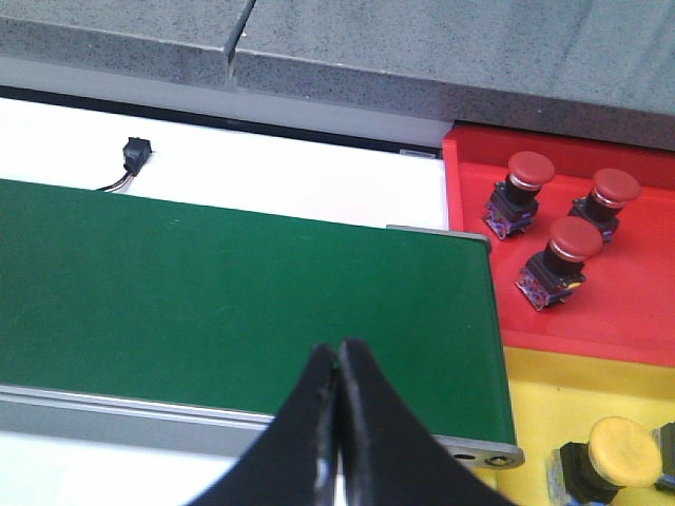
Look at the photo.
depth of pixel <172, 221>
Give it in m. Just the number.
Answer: 0.362
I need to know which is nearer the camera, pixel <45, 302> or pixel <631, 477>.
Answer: pixel <631, 477>
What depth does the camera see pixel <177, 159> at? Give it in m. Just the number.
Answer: 0.507
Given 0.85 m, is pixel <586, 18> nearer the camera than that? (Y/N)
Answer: Y
